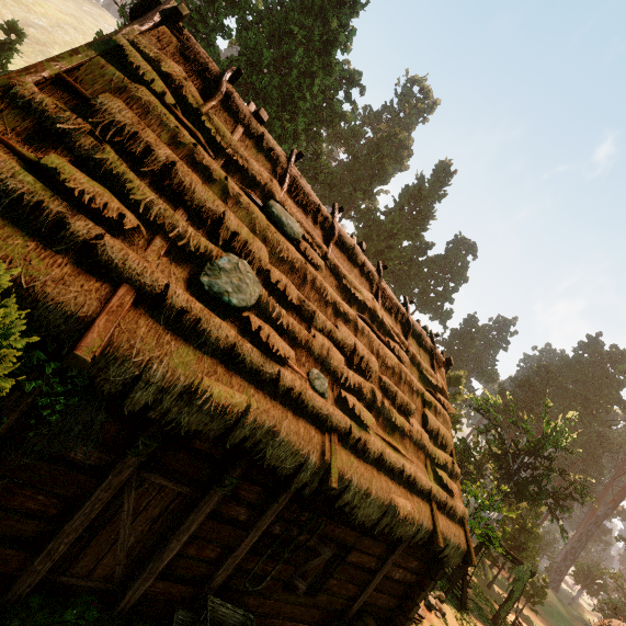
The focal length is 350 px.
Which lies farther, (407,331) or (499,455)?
(499,455)

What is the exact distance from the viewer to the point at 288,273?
6.83 meters

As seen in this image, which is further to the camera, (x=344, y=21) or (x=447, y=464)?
(x=344, y=21)

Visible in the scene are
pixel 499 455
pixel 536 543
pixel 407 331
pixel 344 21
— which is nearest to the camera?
pixel 407 331

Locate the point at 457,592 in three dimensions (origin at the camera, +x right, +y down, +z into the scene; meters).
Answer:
(7.80, 15.05, 18.05)

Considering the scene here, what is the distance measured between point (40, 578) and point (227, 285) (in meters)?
4.34

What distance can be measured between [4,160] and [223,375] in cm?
312

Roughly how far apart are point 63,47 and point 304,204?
69599 millimetres

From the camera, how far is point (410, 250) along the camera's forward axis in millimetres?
53215

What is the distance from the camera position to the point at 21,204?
353 centimetres

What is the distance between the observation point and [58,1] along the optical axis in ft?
223

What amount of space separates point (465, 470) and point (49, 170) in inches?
1338

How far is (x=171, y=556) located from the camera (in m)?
5.17

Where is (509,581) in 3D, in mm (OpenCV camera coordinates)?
(21085, 28837, 35814)

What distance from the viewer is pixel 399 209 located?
155 ft

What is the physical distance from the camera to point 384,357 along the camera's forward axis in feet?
28.4

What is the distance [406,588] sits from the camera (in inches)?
342

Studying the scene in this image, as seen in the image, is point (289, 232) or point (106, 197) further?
point (289, 232)

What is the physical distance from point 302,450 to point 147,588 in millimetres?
2995

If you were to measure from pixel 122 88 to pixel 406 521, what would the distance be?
9.06 meters

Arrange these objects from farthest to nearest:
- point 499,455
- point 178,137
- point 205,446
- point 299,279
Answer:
point 499,455, point 299,279, point 178,137, point 205,446

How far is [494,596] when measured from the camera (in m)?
25.8

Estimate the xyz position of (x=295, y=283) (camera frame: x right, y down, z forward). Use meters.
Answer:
(-0.33, -0.57, 6.92)
